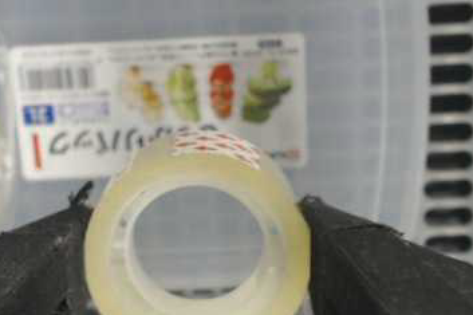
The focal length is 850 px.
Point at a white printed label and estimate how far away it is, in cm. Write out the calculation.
Position in the image: (97, 101)
Opposite edges: (17, 113), (305, 99)
Apparent size = √((305 - 17)² + (113 - 99)²) = 288 px
Physical size ≈ 11.2 cm
Depth = focal length · physical size / apparent size = 850 · 11.2 / 288 = 33.1 cm
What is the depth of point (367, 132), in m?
0.337
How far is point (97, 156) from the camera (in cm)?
33.5
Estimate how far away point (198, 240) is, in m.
0.358
